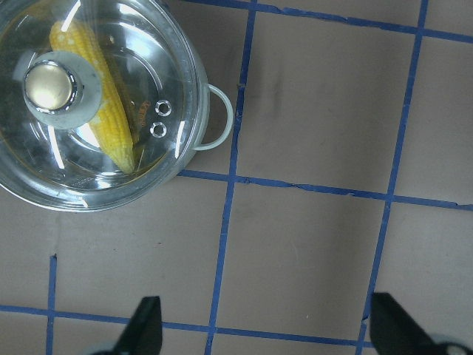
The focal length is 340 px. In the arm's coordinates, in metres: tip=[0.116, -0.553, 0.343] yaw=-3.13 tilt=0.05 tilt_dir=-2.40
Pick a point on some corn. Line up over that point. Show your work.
Corn: at (109, 125)
Spot straight below the gripper: (238, 198)
Gap right in the image ≈ -0.148 m
Gap up in the image ≈ 0.102 m
Image right, in the arm's axes = (cos(yaw), sin(yaw)) = (cos(-3.13), sin(-3.13)) = (-1.000, -0.012)
Image up, in the arm's axes = (-sin(yaw), cos(yaw)) = (0.012, -1.000)
Move = gap right × image right + gap up × image up = -0.148 × (-1.000, -0.012) + 0.102 × (0.012, -1.000) = (0.149, -0.100) m
Goal = tip + move = (0.116, -0.553) + (0.149, -0.100) = (0.265, -0.653) m
Length of the move = √(0.149² + (-0.100)²) = 0.179 m
Lined up before moving (within 0.02 m)? 0.179 ≥ 0.02, so no
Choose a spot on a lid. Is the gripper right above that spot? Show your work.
Lid: at (99, 136)
Spot straight below the gripper: (238, 198)
Gap right in the image ≈ -0.161 m
Gap up in the image ≈ 0.090 m
Image right, in the arm's axes = (cos(yaw), sin(yaw)) = (cos(-3.13), sin(-3.13)) = (-1.000, -0.012)
Image up, in the arm's axes = (-sin(yaw), cos(yaw)) = (0.012, -1.000)
Move = gap right × image right + gap up × image up = -0.161 × (-1.000, -0.012) + 0.090 × (0.012, -1.000) = (0.162, -0.088) m
Goal = tip + move = (0.116, -0.553) + (0.162, -0.088) = (0.278, -0.641) m
Length of the move = √(0.162² + (-0.088)²) = 0.184 m
Lined up (within 0.02 m)? 0.184 ≥ 0.02, so no
